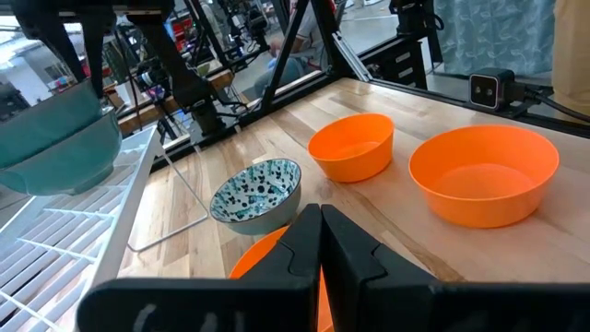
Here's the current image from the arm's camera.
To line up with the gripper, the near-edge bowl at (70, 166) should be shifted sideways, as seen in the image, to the right.
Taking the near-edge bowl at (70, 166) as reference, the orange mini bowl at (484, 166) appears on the right side in the photo.
